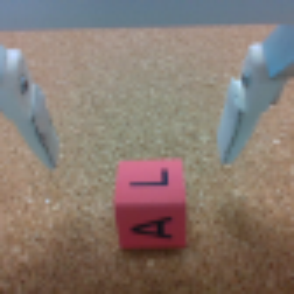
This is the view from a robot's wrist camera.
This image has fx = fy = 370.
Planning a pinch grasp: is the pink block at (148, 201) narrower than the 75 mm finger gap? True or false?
true
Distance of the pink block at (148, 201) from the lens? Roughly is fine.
Somewhere near 0.18 m.
